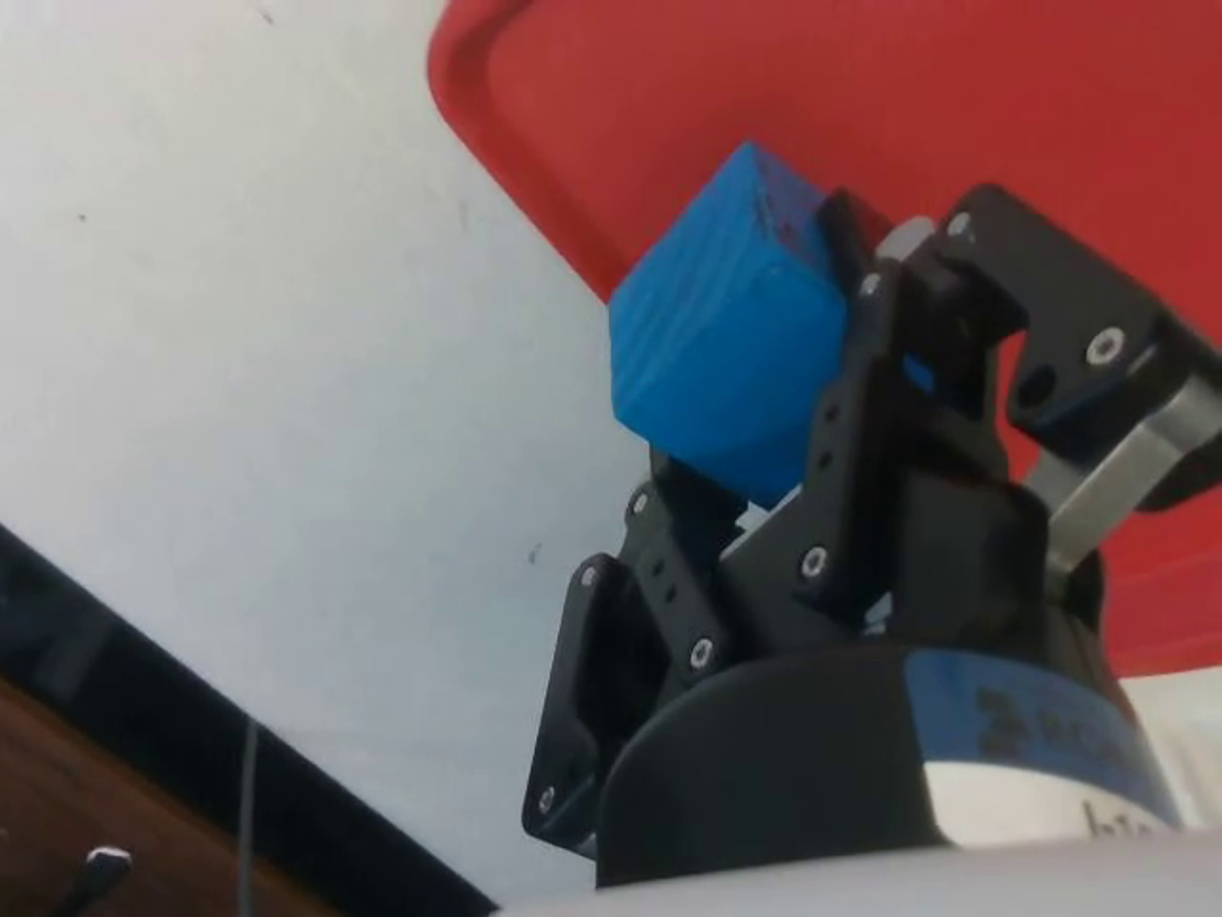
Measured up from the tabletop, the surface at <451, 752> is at 0 millimetres.
